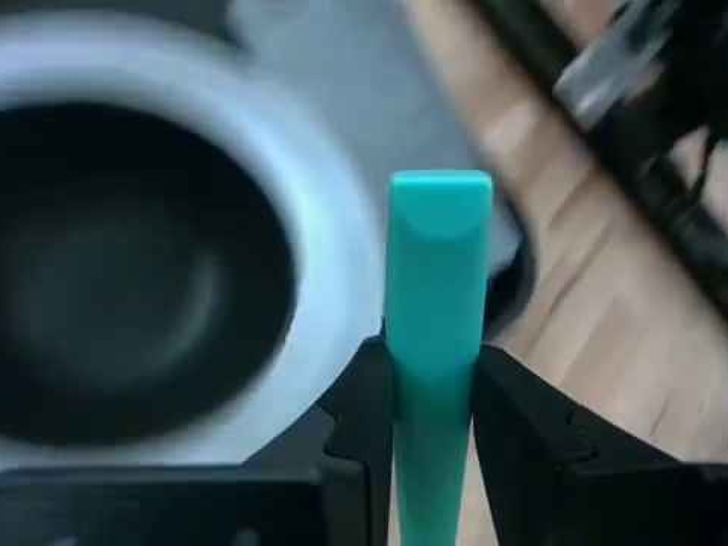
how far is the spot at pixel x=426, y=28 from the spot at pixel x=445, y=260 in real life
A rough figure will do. 15 in
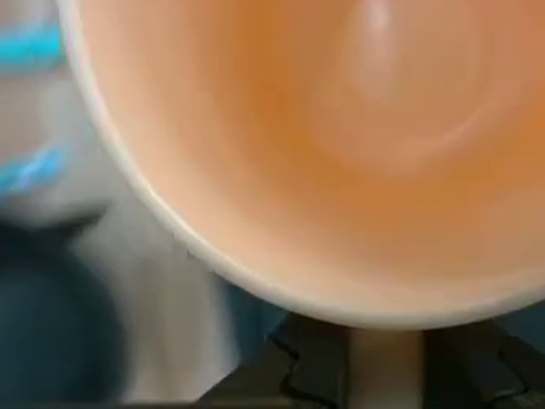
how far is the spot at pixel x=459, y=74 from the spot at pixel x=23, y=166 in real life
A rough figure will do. 12 in
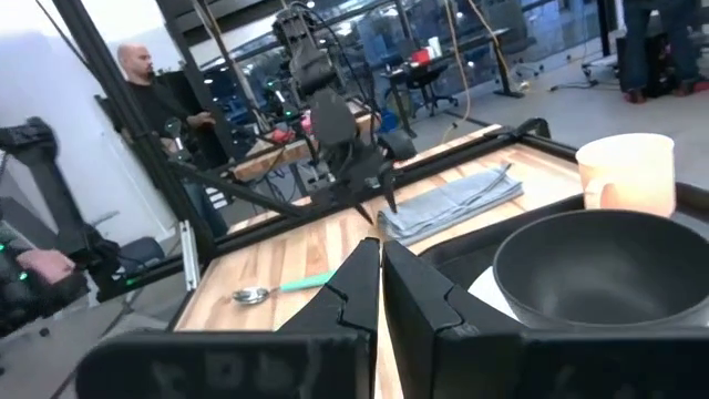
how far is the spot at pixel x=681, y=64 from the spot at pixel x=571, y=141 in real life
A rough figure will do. 38 in
